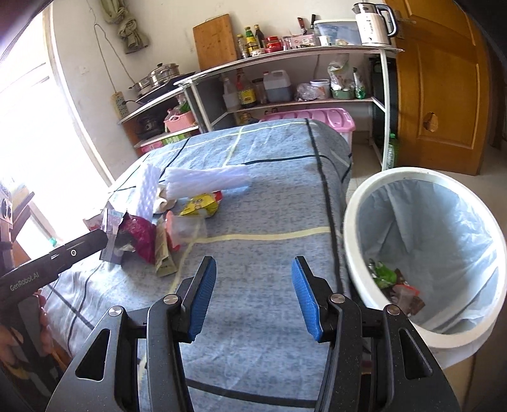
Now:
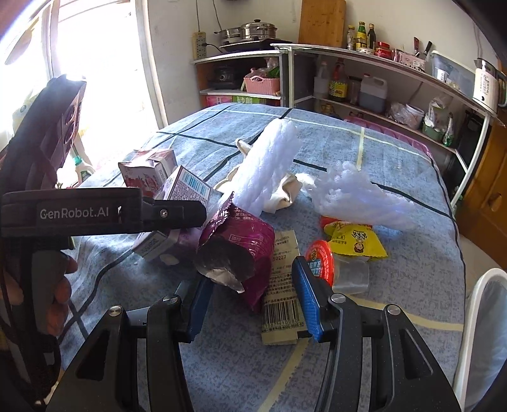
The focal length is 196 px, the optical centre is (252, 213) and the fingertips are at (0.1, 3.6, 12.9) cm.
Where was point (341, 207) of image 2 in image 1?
[174, 191]
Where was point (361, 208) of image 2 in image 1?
[191, 185]
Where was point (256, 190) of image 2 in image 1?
[142, 204]
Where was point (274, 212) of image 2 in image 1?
[161, 211]
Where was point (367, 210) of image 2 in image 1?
[196, 185]
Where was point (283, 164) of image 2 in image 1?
[152, 185]
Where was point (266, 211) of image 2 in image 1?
[156, 213]
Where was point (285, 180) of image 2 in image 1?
[159, 192]
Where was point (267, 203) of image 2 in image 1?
[155, 208]
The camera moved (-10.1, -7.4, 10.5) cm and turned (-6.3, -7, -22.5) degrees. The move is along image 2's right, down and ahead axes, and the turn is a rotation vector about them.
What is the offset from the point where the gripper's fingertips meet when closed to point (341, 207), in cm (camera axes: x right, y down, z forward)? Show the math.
Match in image 1: (174, 191)
Lens distortion: too large to triangulate
Depth ≈ 11.6 cm
Right of the camera ≈ 5.7 cm
Down from the camera ≈ -0.4 cm
From the fingertips = (right, down, depth) − fingertips = (5.7, -0.4, 11.6) − (0.1, 3.6, 12.9) = (5.6, -4.0, -1.3) cm
Between the fingers? no
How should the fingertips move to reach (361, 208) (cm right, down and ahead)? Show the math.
Match in image 1: (191, 185)
Lens distortion: too large to triangulate
Depth ≈ 11.9 cm
Right of the camera ≈ 7.5 cm
Down from the camera ≈ -0.4 cm
From the fingertips = (right, down, depth) − fingertips = (7.5, -0.4, 11.9) − (0.1, 3.6, 12.9) = (7.4, -4.0, -1.0) cm
Between the fingers? no
